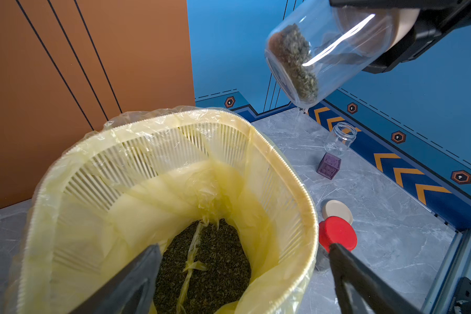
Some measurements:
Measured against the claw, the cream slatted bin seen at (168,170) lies left.
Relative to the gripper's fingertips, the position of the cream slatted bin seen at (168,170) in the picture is higher.
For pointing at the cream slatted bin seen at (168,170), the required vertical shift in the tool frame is down.
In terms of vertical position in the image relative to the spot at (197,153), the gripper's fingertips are further down.
